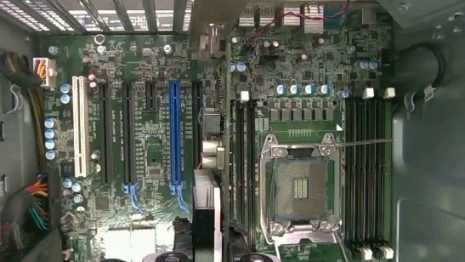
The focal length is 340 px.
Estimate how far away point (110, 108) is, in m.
0.30
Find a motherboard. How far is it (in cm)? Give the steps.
Pixel: (135, 111)
Edge pixels: (47, 149), (387, 149)
Apparent size = 387 − 47 = 340 px
Actual size ≈ 31.1 cm
Distance from the camera = focal length × actual size / apparent size = 340 × 31.1 / 340 = 31.1 cm
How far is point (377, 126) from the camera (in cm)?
31.2
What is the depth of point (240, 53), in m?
0.30
